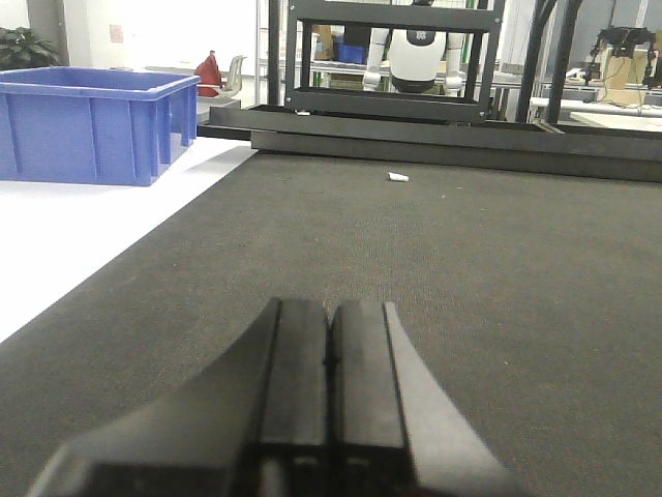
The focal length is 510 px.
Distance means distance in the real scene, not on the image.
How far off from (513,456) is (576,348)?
5.79 inches

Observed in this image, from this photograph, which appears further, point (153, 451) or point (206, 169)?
point (206, 169)

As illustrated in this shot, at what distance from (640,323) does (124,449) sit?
1.619 ft

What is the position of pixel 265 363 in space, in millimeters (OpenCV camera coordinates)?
(-9, 24, 89)

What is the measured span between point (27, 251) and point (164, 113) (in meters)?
0.400

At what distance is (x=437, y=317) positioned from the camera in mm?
434

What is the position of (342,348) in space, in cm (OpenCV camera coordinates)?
(0.4, 2.3, 9.5)

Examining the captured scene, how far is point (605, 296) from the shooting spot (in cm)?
49.5

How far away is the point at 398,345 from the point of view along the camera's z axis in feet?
0.323

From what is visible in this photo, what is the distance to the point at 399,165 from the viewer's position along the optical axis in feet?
3.226

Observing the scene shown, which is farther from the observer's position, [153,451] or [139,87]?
[139,87]

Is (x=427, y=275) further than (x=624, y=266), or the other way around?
(x=624, y=266)

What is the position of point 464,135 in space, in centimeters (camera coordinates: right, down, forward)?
(28.0, -17.4, 98.3)

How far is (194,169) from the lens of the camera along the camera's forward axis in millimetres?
975

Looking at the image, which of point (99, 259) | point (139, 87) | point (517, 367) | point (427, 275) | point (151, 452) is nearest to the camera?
point (151, 452)

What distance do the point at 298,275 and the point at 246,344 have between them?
0.403 meters

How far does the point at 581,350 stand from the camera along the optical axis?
399mm

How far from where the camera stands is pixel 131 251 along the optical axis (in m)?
0.549

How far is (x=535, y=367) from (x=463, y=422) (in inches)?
13.03

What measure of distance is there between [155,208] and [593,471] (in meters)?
0.639

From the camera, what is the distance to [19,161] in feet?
2.733

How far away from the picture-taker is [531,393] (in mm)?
343

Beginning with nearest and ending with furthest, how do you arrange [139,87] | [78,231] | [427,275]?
[427,275]
[78,231]
[139,87]
